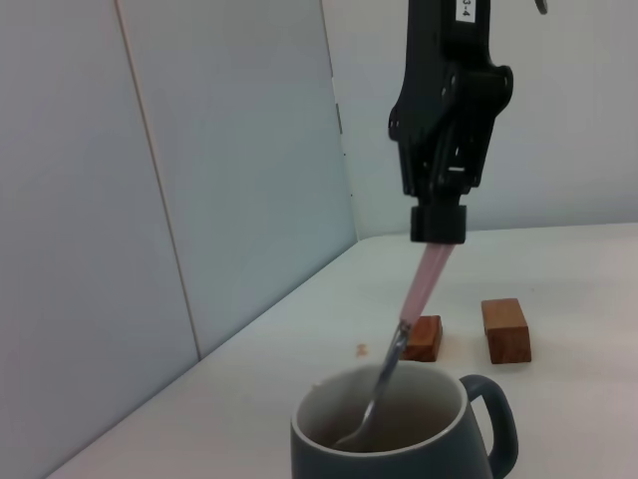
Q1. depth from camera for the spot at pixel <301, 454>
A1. Maybe 9.9 inches.

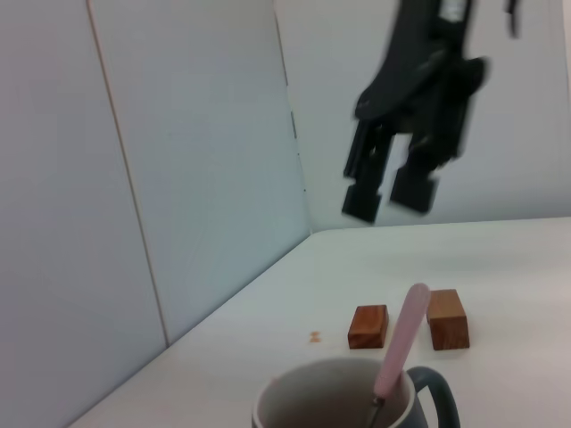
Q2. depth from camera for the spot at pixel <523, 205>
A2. Maybe 30.5 inches.

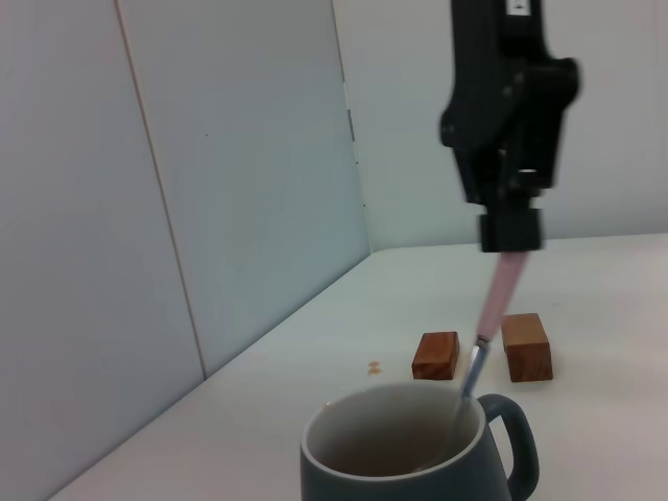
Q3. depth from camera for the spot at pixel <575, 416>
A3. Maybe 16.1 inches.

